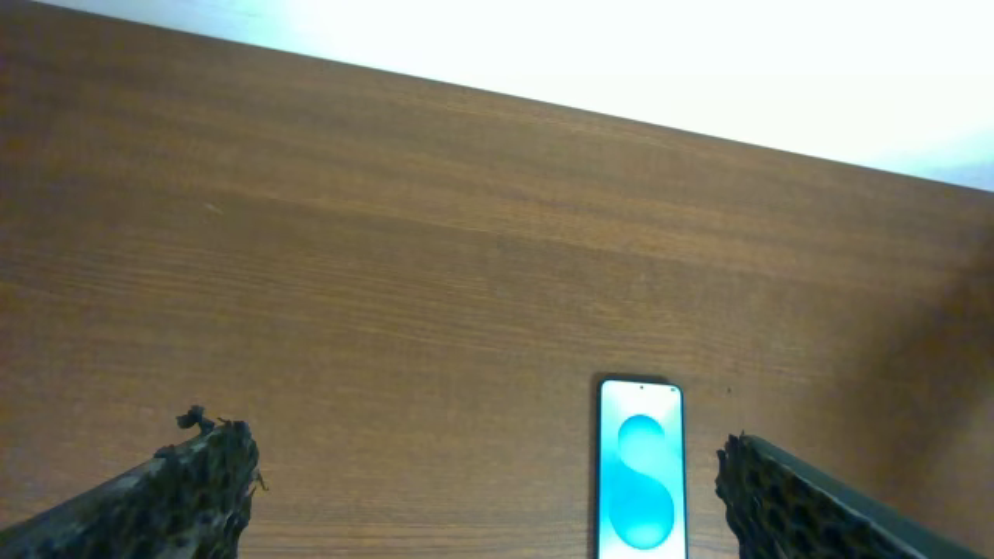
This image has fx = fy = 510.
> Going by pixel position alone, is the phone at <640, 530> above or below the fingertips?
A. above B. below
B
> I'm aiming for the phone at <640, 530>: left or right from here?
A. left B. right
B
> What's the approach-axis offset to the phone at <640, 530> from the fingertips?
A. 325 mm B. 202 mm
B
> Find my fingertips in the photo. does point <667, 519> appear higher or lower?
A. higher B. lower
B
